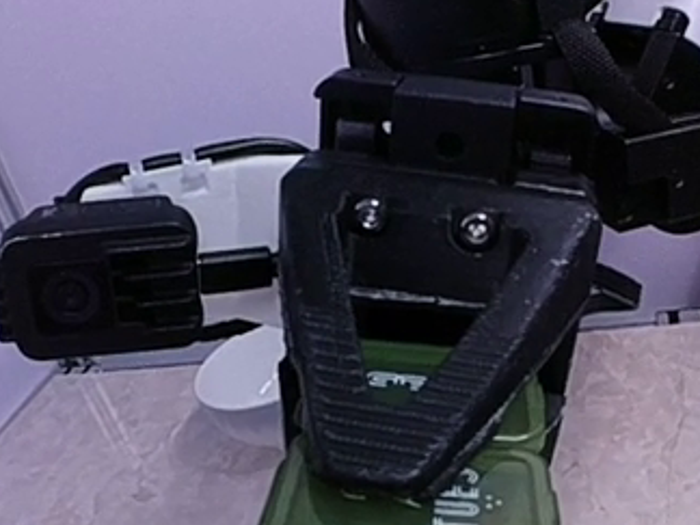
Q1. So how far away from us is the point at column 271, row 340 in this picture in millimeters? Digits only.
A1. 585

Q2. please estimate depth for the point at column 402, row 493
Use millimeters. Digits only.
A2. 99

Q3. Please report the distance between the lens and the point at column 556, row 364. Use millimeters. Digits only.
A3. 154

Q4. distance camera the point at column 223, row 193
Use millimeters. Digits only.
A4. 195

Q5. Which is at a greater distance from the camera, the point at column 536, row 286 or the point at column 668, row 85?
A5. point at column 668, row 85

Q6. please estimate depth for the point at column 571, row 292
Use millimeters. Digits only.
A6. 136

